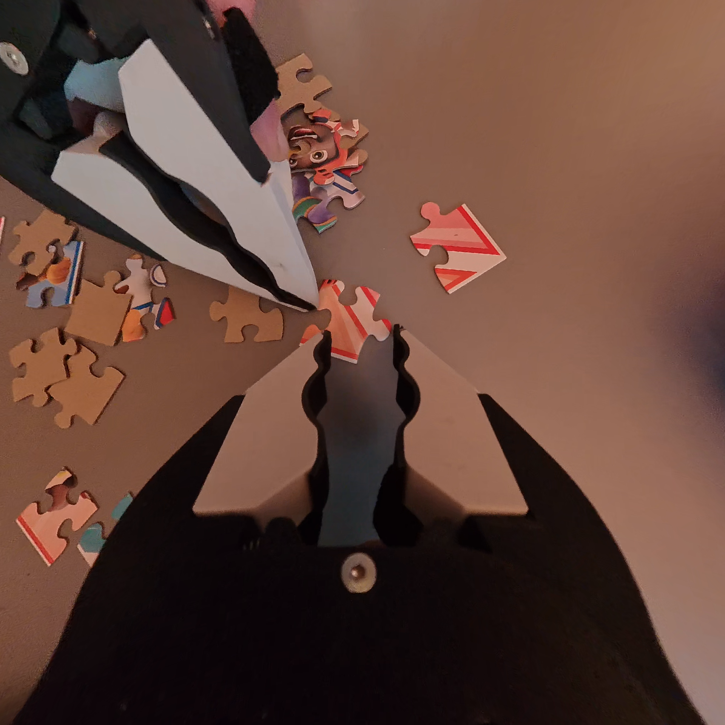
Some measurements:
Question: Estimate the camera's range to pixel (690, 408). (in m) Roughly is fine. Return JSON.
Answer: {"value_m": 0.13}

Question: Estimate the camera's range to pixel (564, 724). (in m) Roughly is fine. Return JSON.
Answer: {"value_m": 0.04}

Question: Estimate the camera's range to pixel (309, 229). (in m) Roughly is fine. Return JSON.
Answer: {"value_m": 0.17}

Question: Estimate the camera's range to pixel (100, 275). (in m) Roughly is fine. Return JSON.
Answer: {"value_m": 0.19}

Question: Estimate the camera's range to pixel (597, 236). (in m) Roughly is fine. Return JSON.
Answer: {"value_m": 0.15}

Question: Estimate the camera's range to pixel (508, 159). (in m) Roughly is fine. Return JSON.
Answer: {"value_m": 0.16}

